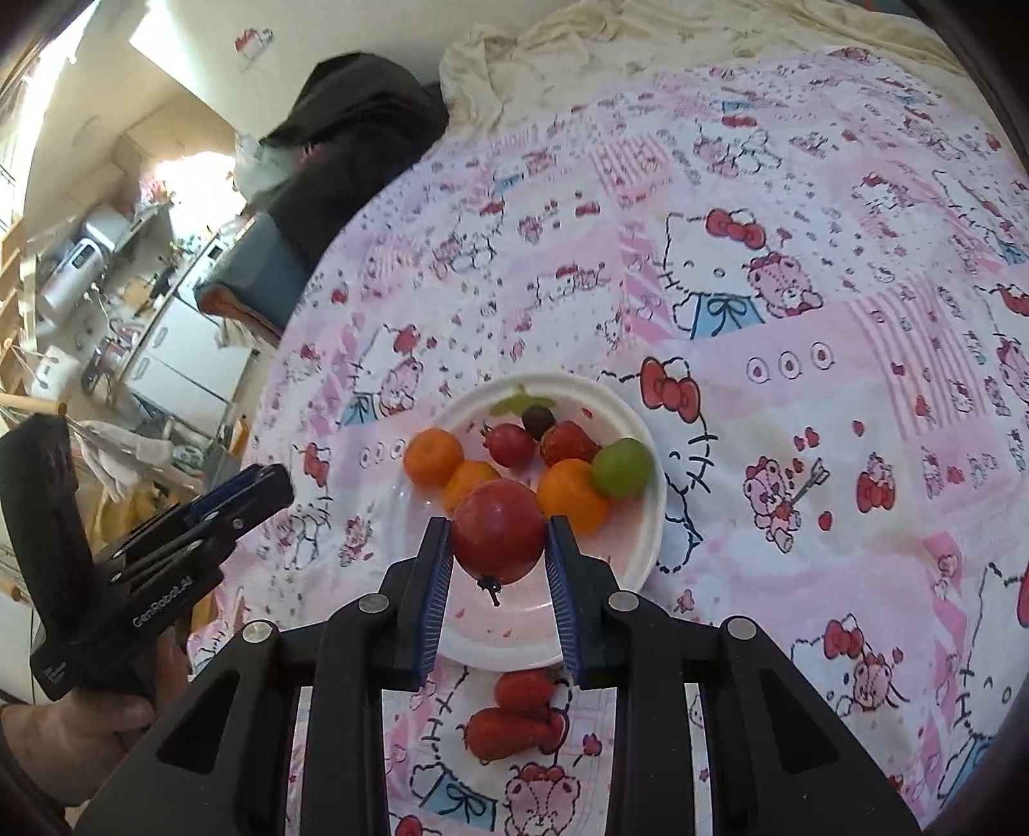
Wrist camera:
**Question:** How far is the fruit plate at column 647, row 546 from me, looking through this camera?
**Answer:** 7.5in

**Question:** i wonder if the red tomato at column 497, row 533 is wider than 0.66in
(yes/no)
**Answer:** yes

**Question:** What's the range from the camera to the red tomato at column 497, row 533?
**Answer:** 4.2in

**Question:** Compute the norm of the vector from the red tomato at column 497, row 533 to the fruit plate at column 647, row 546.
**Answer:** 4.6in

